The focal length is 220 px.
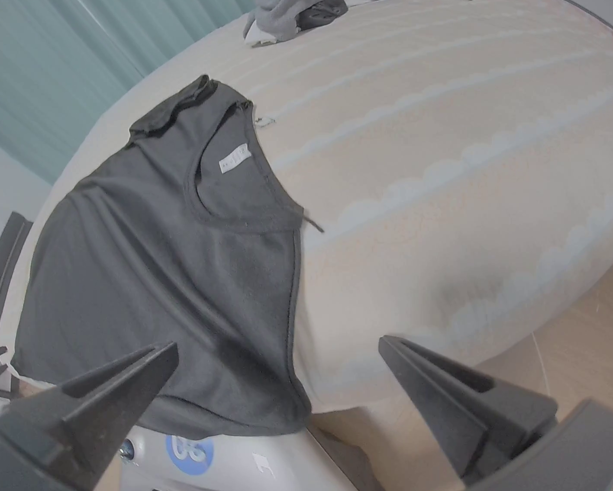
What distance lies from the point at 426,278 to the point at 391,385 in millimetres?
56

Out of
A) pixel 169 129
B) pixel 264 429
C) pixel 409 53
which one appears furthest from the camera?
pixel 169 129

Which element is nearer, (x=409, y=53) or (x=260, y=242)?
(x=260, y=242)

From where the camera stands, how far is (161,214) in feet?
0.58

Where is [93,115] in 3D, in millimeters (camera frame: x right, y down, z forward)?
(-1578, -981, 1047)

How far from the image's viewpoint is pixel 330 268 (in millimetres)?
121

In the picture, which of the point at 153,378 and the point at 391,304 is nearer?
the point at 153,378

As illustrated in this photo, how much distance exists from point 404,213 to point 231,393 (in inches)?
5.39

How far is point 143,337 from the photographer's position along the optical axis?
130mm

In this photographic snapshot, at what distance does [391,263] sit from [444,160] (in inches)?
3.01

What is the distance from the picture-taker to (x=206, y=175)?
0.614ft

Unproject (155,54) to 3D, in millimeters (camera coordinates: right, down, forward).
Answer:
(-926, -1222, 925)

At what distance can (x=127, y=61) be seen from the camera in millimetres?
875

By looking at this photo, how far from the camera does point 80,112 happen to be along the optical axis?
98.3 centimetres

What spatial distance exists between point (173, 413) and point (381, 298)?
0.15 m

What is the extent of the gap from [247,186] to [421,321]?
0.472ft

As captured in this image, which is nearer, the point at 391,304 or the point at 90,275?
the point at 391,304

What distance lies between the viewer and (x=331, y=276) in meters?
0.12

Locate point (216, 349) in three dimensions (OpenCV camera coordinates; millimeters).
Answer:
(-48, 58, 111)

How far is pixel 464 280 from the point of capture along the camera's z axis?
0.10 metres

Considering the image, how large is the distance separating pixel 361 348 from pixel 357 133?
0.14 m

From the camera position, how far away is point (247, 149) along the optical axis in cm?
18.6

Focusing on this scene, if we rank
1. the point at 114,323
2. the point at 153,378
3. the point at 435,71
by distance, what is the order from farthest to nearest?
the point at 435,71 > the point at 114,323 > the point at 153,378
